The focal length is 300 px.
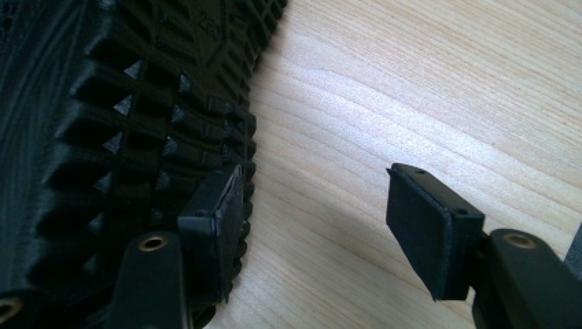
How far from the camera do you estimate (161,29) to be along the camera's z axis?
0.084 metres

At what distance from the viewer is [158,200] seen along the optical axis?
0.282ft

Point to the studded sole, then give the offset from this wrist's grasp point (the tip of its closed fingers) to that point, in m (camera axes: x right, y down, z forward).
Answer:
(103, 137), offset (-0.051, -0.013, -0.045)

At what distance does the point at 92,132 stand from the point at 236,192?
1.46 inches

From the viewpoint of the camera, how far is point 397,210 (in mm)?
95

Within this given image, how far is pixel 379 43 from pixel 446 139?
6.0 centimetres

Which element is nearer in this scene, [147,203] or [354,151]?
[147,203]

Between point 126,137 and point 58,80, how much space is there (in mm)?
18

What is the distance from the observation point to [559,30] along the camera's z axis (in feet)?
0.480

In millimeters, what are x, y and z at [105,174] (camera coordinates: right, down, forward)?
(-42, 2, 68)

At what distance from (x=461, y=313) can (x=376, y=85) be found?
10.9cm

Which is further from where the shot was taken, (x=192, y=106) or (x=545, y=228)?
(x=545, y=228)

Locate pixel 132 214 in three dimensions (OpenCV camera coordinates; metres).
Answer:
(-0.041, 0.013, 0.077)

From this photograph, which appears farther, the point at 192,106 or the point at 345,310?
the point at 345,310

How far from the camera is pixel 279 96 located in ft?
0.506

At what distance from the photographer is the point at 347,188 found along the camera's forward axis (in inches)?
5.53

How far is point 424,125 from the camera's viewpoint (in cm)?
14.3

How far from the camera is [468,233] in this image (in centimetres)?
6.8
